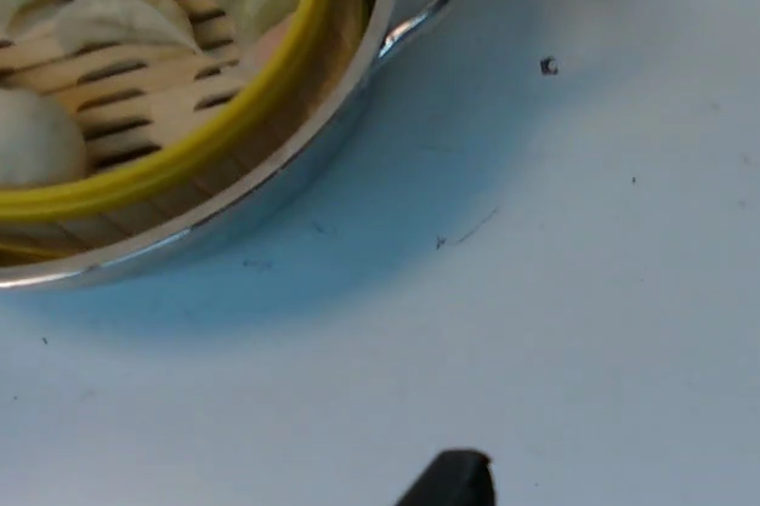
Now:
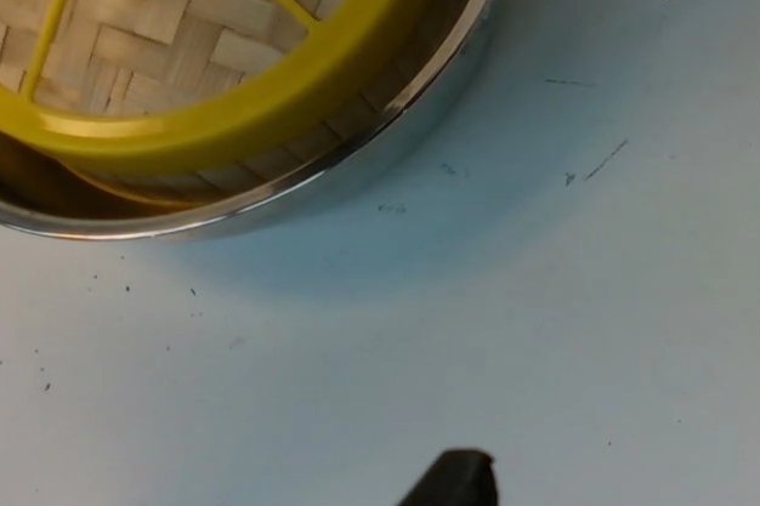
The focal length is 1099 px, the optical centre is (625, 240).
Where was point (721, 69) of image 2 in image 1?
[590, 149]
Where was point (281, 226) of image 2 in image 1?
[141, 278]
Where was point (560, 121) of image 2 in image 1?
[432, 189]
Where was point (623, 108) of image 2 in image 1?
[494, 180]
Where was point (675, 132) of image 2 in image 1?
[543, 206]
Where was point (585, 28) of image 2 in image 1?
[462, 100]
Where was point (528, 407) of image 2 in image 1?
[385, 469]
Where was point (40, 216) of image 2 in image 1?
out of view
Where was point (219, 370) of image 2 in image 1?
[66, 423]
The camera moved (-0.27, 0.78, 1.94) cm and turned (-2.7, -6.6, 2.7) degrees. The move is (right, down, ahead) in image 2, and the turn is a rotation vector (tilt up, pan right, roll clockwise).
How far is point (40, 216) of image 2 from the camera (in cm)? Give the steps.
In image 1: out of view, so can't triangulate
Depth ≈ 39.9 cm
